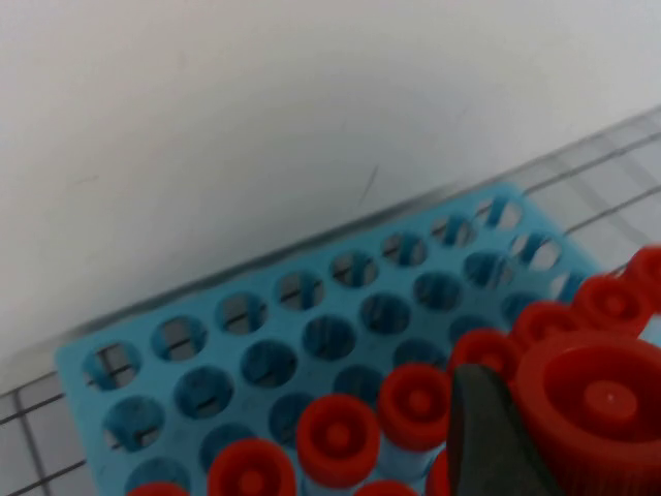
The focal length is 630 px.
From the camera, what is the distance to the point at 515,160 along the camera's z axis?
471 mm

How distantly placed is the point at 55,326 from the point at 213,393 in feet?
0.341

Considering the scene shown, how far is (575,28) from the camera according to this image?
0.390 meters

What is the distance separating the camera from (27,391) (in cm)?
36.3

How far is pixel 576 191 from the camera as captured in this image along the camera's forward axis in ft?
1.521

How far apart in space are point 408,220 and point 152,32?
0.183 metres

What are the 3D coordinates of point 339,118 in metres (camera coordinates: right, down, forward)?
(0.003, -0.074, 0.342)

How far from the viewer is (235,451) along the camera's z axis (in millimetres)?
219

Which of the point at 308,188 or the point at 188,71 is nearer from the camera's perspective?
the point at 188,71

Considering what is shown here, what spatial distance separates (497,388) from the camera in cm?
10.2

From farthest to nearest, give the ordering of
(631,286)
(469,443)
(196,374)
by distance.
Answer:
(196,374)
(631,286)
(469,443)

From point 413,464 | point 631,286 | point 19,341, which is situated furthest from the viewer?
point 19,341

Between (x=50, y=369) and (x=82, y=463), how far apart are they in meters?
0.064

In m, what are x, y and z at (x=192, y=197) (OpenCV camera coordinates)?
(-0.074, -0.030, 0.330)

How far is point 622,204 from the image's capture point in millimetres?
458

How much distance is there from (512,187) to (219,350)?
209 millimetres

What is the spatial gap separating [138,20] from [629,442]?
0.741 feet

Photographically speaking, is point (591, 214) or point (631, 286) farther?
point (591, 214)

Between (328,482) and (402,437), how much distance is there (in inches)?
1.19

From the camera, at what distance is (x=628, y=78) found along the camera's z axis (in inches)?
18.41

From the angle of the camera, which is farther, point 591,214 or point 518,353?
point 591,214

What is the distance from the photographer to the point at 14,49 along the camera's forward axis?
0.231 meters

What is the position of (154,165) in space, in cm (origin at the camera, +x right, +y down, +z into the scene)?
(-8.5, -4.2, 30.2)
